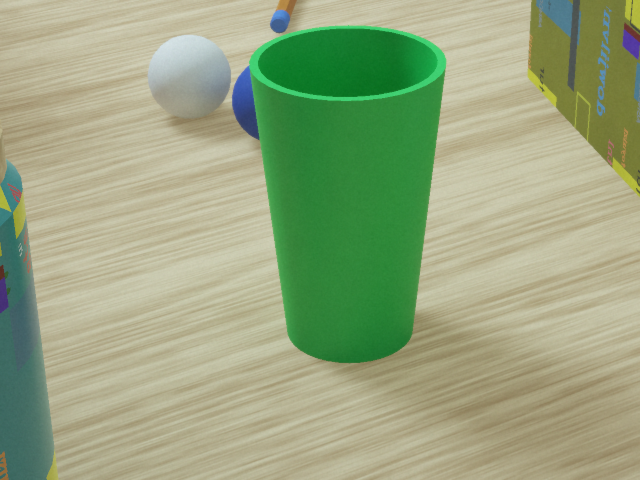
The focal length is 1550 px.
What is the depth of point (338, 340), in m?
0.553
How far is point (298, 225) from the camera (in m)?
0.532
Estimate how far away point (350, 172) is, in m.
0.513
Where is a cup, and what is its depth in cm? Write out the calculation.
Location: (348, 180)
Opposite edges: (311, 355), (352, 25)
Apparent size = sqrt((352 - 311)^2 + (355 - 25)^2) = 333 px
Physical size ≈ 11.9 cm
Distance from the camera = focal length * physical size / apparent size = 1550 * 11.9 / 333 = 55.4 cm
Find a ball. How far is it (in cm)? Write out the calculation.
Location: (189, 76)
Opposite edges: (189, 35), (189, 118)
Apparent size = 118 - 35 = 83 px
Physical size ≈ 3.9 cm
Distance from the camera = focal length * physical size / apparent size = 1550 * 3.9 / 83 = 72.8 cm
